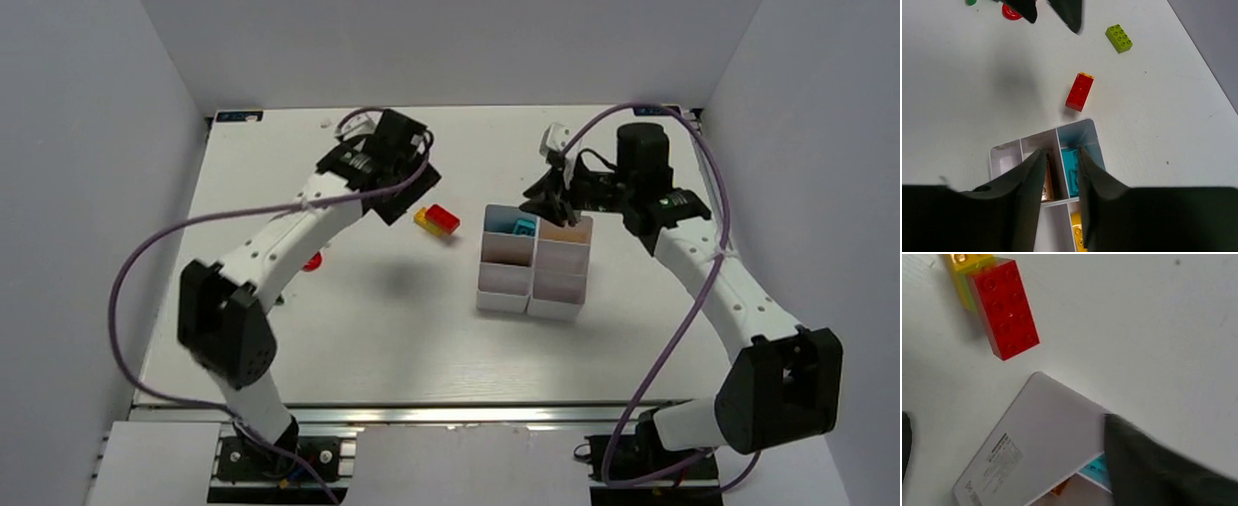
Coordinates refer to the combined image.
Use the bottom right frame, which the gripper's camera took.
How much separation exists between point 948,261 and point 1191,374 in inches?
12.67

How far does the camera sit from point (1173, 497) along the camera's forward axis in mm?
82

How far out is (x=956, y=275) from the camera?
0.896 ft

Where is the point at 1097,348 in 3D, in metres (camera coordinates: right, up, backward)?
(0.026, 0.031, -0.389)

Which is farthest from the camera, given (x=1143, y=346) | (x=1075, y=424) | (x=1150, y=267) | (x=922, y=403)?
(x=1143, y=346)

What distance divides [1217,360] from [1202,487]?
0.447 metres

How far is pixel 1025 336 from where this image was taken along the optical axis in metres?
0.272

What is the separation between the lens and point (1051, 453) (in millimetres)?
286

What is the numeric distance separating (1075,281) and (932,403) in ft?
0.541

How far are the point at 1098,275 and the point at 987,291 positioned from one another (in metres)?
0.145

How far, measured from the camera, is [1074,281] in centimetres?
34.9

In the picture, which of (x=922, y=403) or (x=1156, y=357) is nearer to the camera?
(x=922, y=403)

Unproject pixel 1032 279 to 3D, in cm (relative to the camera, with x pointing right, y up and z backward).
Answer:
(-3.2, 8.6, -32.6)

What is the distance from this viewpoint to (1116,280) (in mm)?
374

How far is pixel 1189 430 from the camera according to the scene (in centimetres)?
51.6

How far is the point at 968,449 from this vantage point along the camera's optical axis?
0.346m

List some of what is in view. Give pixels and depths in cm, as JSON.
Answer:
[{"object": "red brick", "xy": [1003, 308], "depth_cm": 25.5}]

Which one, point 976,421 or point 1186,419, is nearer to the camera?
point 976,421
